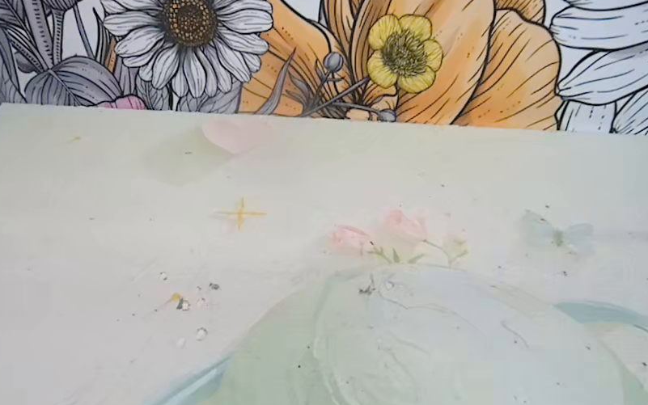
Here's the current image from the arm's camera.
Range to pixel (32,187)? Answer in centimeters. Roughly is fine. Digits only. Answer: 34
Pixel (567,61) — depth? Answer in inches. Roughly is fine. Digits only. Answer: 18
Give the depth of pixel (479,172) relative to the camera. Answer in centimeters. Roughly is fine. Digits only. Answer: 39
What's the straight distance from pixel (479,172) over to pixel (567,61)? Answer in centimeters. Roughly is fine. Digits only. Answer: 13
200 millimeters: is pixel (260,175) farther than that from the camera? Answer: Yes
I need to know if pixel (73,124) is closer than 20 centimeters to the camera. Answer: No
